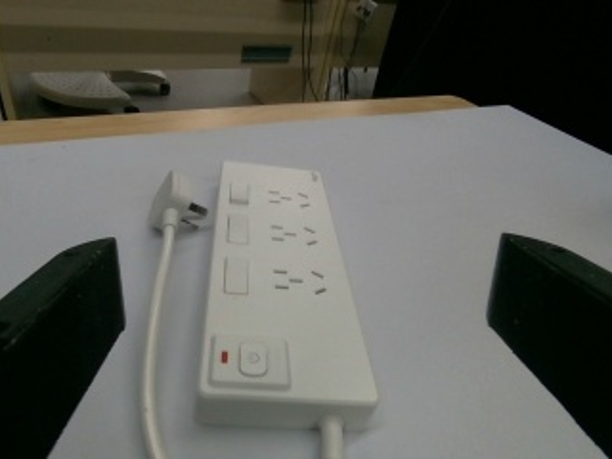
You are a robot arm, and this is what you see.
For my lab report, what is the width of the power strip at <285, 368>?
[1] 2.3 inches
[2] 3.3 inches
[2] 3.3 inches
Say the depth of the power strip at <285, 368>.
[1] 7.9 inches
[2] 15.1 inches
[1] 7.9 inches
